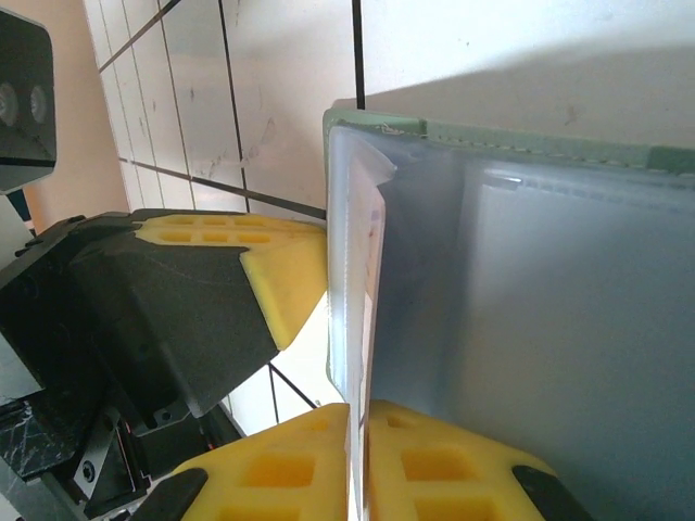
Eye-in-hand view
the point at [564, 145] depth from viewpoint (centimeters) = 8.0
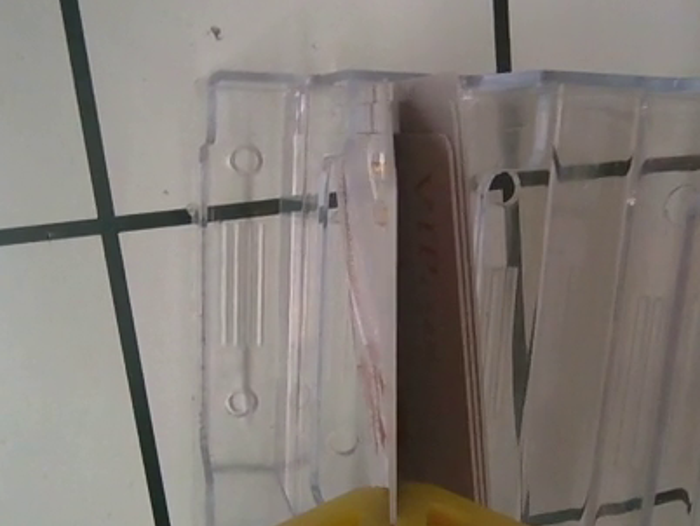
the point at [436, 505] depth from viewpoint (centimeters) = 8.1
